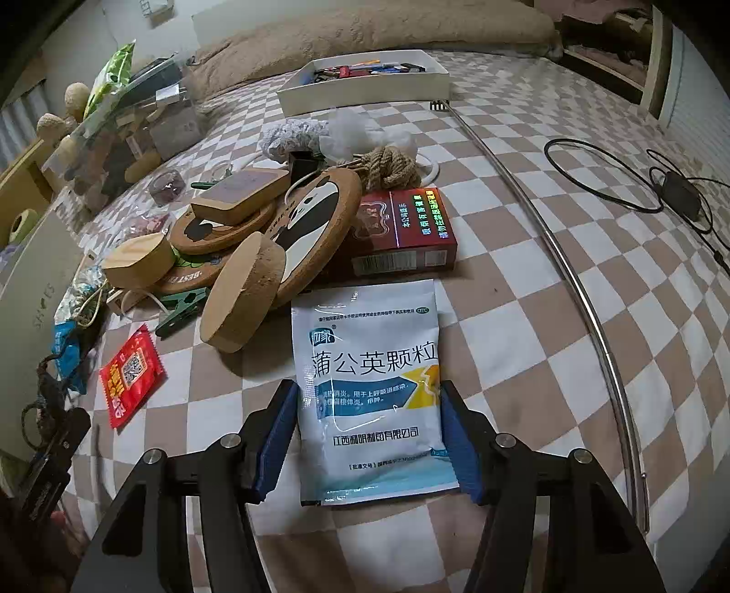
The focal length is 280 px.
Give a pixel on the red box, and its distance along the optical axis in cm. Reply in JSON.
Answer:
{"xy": [404, 238], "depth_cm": 14.8}

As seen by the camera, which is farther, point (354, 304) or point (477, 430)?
point (354, 304)

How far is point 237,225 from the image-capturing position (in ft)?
0.613

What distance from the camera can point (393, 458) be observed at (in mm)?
98

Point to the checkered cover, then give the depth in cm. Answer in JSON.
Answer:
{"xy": [524, 328], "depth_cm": 13.3}

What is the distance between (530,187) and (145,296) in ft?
1.126

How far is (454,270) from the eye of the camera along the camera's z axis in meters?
0.159

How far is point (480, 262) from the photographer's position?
6.31 inches

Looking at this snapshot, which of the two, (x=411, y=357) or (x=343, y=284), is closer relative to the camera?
(x=411, y=357)

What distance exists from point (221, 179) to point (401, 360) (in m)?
0.289

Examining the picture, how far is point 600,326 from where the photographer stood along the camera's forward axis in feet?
0.371

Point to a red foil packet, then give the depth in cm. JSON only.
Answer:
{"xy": [129, 376], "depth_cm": 14.1}

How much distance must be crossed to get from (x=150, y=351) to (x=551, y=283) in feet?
0.873

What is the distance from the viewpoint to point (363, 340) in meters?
0.120

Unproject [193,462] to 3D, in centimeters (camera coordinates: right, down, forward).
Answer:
(-5.4, 4.6, 6.6)

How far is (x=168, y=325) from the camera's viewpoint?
6.29 inches

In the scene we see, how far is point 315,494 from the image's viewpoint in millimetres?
97

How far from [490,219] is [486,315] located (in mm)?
82

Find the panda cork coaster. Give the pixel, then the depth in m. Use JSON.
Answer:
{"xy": [314, 229], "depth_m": 0.132}

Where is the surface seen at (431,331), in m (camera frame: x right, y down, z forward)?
(0.028, 0.008, 0.122)

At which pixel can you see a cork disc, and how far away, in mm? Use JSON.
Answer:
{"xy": [240, 291], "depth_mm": 117}

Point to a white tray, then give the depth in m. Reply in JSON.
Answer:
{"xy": [366, 86], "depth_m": 0.318}
